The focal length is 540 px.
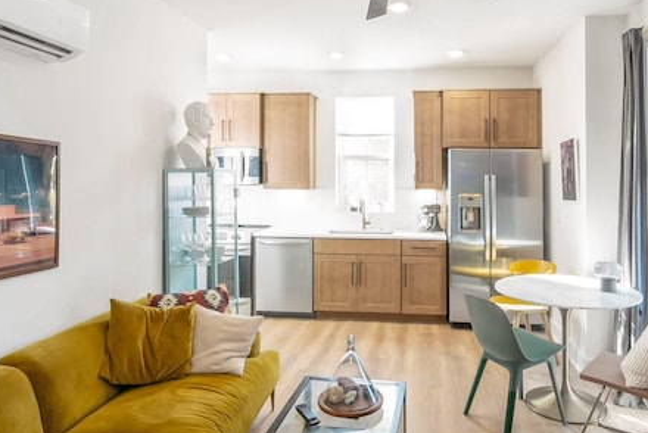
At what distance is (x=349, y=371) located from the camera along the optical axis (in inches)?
109

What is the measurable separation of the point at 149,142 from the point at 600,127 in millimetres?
3220

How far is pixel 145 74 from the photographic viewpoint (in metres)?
3.42

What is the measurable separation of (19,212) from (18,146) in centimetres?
30

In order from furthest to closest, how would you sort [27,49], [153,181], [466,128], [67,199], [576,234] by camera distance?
[466,128] → [576,234] → [153,181] → [67,199] → [27,49]

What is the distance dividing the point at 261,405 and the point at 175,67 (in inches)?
95.0

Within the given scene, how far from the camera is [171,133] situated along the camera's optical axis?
12.5 feet

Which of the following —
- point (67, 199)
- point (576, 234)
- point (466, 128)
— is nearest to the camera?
point (67, 199)

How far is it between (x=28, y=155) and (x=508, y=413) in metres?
2.78

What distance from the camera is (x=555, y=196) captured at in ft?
16.5

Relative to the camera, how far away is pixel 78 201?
9.15 feet

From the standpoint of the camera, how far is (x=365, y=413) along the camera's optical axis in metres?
2.46

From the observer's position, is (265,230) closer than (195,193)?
No

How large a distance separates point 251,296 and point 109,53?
10.6ft

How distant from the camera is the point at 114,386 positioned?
2.69 meters

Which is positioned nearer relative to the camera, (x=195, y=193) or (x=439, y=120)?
(x=195, y=193)

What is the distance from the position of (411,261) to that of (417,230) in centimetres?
63

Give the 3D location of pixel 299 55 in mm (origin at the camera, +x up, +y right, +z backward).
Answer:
(1584, -241, -5177)

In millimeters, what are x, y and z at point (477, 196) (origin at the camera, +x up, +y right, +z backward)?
(199, 1467, -5236)

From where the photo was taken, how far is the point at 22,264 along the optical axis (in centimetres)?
237

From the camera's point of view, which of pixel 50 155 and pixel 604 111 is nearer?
pixel 50 155

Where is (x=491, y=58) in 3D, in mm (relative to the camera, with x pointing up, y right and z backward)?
(1597, 1676, -5402)

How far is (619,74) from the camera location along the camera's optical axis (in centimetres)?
396
